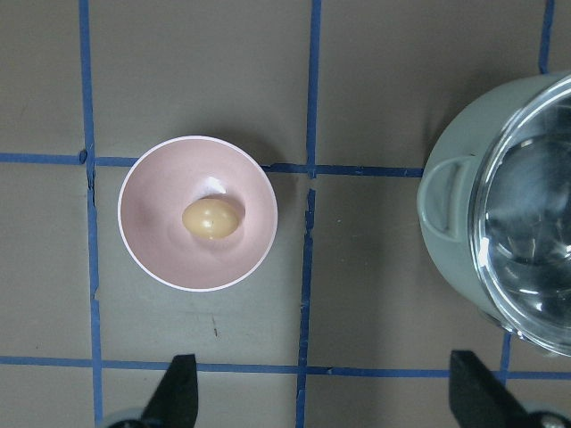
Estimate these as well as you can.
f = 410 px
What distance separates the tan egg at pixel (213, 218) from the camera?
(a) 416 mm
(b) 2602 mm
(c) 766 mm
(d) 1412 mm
(a) 416 mm
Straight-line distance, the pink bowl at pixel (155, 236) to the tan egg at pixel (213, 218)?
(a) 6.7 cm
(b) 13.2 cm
(a) 6.7 cm
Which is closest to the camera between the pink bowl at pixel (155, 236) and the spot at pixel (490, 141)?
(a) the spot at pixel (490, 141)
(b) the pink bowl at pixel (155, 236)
(a) the spot at pixel (490, 141)
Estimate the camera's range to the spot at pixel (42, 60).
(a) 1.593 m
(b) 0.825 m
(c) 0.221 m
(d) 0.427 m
(d) 0.427 m
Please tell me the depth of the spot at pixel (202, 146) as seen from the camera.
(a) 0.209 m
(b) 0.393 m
(b) 0.393 m
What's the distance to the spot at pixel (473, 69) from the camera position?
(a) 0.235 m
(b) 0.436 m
(b) 0.436 m
